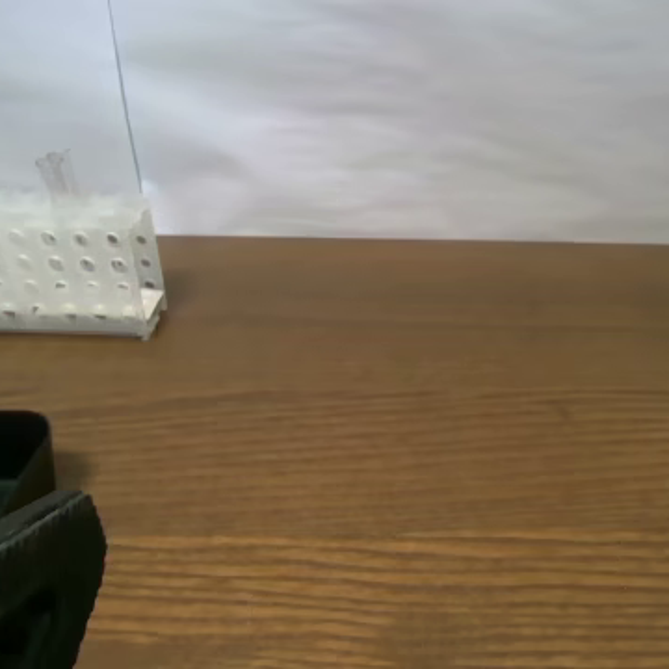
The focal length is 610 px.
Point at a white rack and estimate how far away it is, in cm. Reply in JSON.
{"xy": [6, 261], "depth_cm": 42.7}
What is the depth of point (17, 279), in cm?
43.5
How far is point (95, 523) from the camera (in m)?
0.10
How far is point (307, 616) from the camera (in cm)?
27.2
